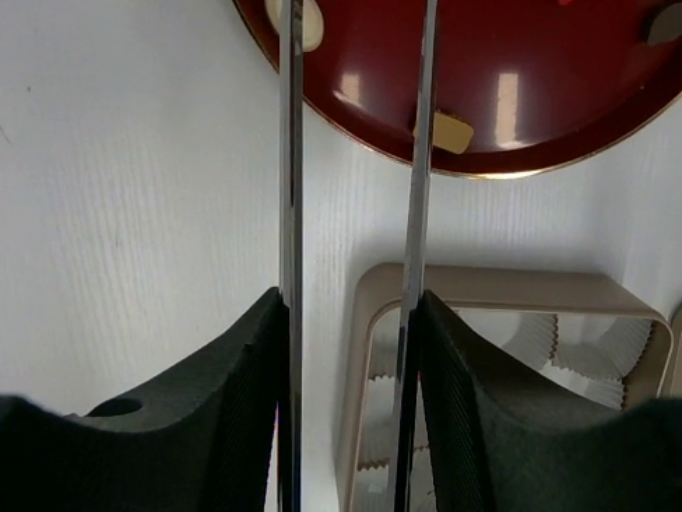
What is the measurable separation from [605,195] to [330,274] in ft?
0.600

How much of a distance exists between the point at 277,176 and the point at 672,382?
31.3cm

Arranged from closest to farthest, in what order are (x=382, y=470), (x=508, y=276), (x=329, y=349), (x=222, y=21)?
(x=222, y=21) → (x=508, y=276) → (x=329, y=349) → (x=382, y=470)

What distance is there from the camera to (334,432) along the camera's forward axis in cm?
38.6

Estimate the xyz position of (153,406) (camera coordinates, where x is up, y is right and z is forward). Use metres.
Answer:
(-0.020, -0.025, 0.075)

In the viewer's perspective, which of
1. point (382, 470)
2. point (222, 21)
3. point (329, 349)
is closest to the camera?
point (222, 21)

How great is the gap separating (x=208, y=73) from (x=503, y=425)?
0.278 meters

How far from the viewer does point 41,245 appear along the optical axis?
324mm

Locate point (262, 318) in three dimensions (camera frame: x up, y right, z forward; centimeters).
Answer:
(-1.4, -1.7, 12.2)

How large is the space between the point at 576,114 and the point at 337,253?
166mm

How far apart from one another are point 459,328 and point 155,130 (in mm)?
246

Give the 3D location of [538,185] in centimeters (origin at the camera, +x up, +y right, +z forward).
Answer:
(4.4, 12.3, 33.6)

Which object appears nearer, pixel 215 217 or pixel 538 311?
pixel 538 311

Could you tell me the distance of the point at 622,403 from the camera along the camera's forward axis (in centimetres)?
36.3

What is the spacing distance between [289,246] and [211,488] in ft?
0.879

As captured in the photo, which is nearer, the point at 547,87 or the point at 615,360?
the point at 547,87

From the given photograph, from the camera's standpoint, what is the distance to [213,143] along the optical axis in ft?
1.024

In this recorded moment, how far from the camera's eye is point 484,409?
0.249 feet

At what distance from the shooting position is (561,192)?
339 millimetres

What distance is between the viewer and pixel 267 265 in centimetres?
34.0

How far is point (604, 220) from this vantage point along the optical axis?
0.348 metres

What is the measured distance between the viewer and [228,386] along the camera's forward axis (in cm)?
8.6

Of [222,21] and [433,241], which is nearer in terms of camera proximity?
[222,21]
